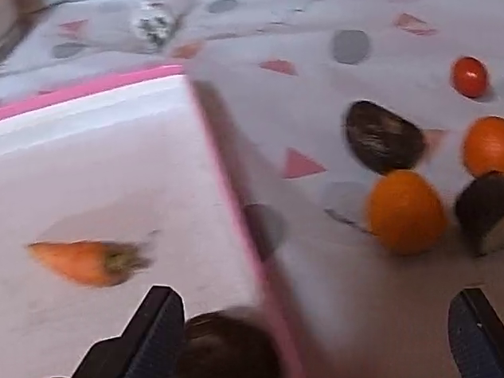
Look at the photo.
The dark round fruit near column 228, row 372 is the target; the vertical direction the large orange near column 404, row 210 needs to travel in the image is down.
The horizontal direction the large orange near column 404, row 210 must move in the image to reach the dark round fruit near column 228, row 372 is left.
